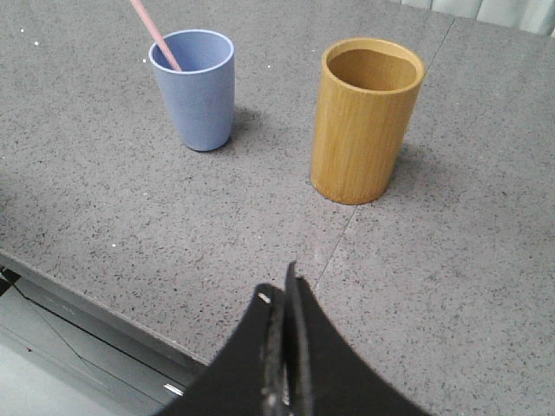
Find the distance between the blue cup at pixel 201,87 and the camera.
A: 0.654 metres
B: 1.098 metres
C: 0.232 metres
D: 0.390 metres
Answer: D
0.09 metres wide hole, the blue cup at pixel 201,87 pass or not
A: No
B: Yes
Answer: B
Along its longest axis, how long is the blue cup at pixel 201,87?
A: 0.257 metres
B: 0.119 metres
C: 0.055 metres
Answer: B
